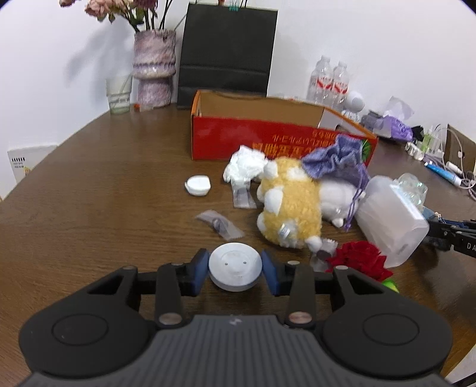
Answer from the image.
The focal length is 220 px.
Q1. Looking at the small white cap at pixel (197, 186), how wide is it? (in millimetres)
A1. 31mm

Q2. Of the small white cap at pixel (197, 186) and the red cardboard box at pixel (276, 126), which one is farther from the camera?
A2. the red cardboard box

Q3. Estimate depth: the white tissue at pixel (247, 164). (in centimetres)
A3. 28.0cm

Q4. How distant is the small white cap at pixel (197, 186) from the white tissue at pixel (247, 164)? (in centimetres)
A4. 7.0cm

